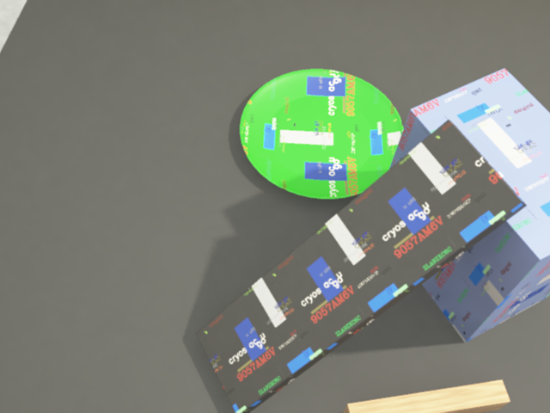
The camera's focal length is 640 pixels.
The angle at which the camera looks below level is 58°.
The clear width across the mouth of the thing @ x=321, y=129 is 141 mm.
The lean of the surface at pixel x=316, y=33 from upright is 90°.
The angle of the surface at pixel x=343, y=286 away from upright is 51°.
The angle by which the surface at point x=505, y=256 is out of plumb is 0°.
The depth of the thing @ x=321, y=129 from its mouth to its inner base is 9 mm.
